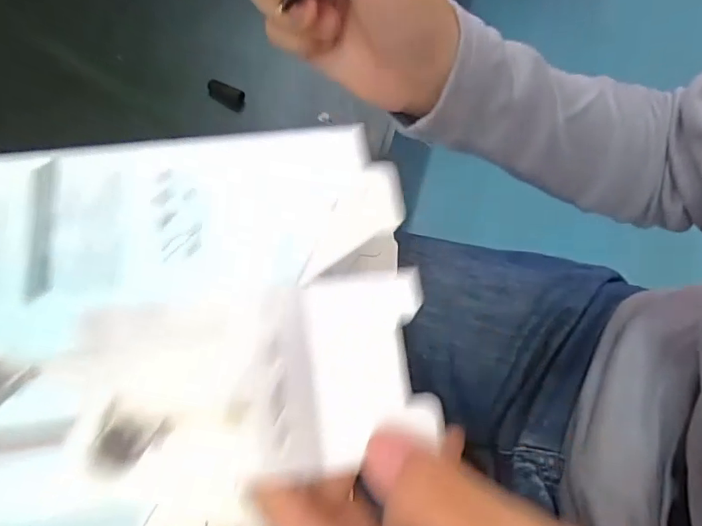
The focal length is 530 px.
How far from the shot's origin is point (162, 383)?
158 mm

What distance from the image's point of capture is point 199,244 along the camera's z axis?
17.4 cm

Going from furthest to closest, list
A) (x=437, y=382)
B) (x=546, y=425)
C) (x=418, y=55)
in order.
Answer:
(x=437, y=382)
(x=546, y=425)
(x=418, y=55)

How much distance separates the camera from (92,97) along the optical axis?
1.127ft

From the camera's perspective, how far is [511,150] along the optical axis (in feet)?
0.956

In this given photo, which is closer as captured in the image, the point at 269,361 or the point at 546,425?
the point at 269,361

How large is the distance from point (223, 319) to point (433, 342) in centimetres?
30.2

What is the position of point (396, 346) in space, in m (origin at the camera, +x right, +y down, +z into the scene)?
(0.015, 0.027, 0.170)

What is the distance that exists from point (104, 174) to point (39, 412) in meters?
0.079

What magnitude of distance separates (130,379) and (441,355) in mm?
323

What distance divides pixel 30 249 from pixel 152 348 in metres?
0.052

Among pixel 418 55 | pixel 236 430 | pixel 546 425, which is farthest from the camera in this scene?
pixel 546 425

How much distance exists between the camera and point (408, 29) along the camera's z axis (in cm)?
22.1

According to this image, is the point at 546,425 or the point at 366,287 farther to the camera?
the point at 546,425

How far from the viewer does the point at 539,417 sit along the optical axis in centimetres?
39.0

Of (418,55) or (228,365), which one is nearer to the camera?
(228,365)

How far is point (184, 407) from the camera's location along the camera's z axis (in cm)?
15.6

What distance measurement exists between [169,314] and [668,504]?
311 mm

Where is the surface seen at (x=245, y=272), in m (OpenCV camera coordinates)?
(-0.034, 0.003, 0.172)

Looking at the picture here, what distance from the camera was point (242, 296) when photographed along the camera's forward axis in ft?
0.553

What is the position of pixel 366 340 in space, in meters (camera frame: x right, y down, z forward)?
(0.005, 0.025, 0.170)

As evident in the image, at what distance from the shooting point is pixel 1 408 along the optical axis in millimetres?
152

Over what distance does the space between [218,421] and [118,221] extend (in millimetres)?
74
